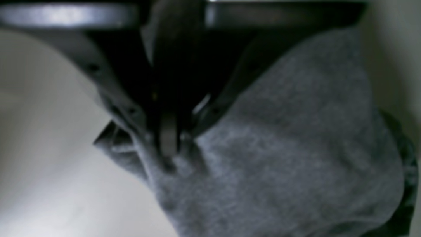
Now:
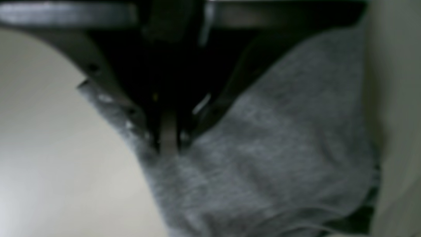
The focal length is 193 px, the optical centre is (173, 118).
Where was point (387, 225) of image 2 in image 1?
out of view
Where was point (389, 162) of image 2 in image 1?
out of view
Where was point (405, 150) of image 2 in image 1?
out of view
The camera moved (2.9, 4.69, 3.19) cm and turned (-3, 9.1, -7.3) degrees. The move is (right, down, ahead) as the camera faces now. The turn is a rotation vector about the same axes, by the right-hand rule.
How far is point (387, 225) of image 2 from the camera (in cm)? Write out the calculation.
Match in image 1: out of view, so can't triangulate
Depth ≈ 23.2 cm
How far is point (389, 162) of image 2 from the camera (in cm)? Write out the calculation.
Match in image 1: out of view, so can't triangulate
Depth ≈ 20.5 cm
